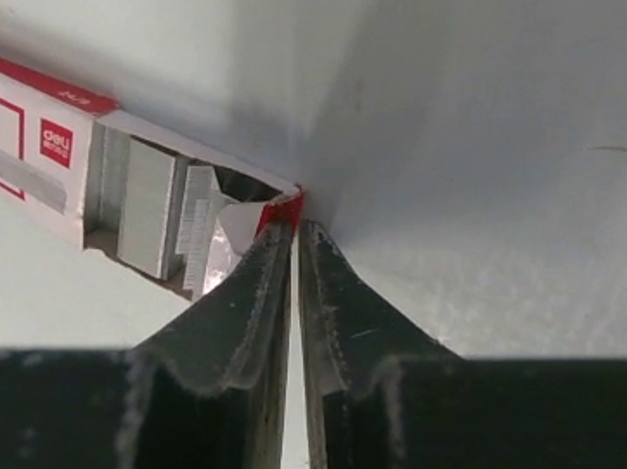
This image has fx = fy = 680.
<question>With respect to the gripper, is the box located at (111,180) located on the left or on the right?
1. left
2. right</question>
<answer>1</answer>
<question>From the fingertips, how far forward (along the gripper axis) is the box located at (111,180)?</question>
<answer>0.014 m</answer>
